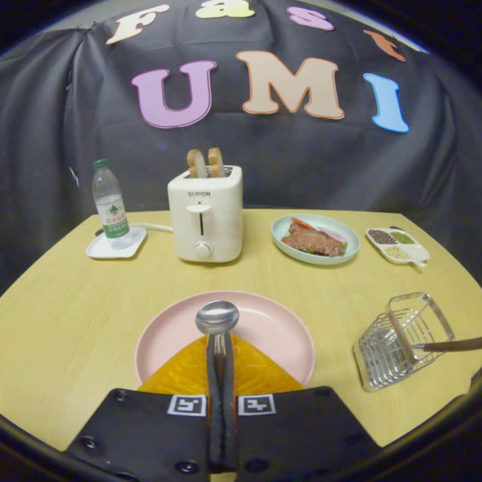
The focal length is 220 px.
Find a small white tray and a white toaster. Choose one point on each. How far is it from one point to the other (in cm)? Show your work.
Small white tray: pixel (100, 250), depth ~ 47.6 cm
White toaster: pixel (204, 198), depth ~ 34.0 cm
Offset across the image ~ 28.4 cm
Depth offset = 47.6 - 34.0 = 13.6 cm
Distance = sqrt(offset across the image**2 + depth offset**2) = sqrt(28.4**2 + 13.6**2) = 31.5 cm
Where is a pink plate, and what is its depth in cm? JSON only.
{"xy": [269, 327], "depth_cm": 27.4}
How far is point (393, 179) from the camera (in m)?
0.587
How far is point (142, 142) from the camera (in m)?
0.641
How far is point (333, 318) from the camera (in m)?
0.283
